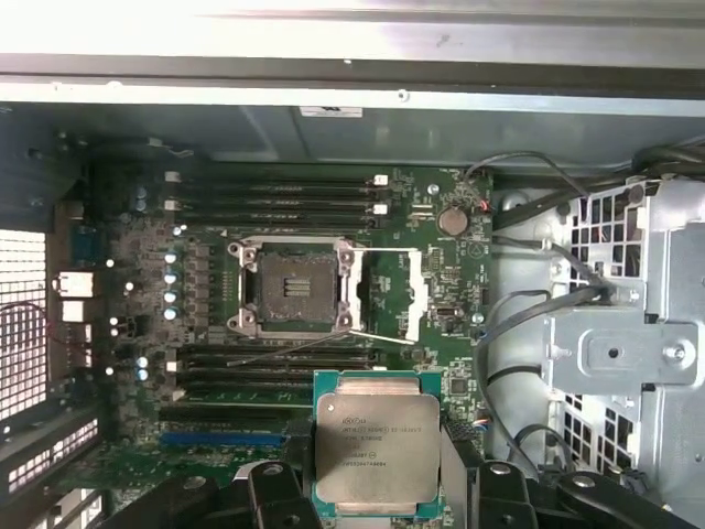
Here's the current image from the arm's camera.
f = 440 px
In this image, the depth of point (371, 498) is roughly 14.7 centimetres.
Of point (117, 143) and point (435, 403), the shallower in depth is point (435, 403).
The camera sees point (29, 273) at a depth of 27.5 centimetres.
Of point (183, 431) and point (654, 494), the one farther from the camera is point (183, 431).
Seen from the camera, point (673, 238) lies at a depth of 24.4 centimetres.
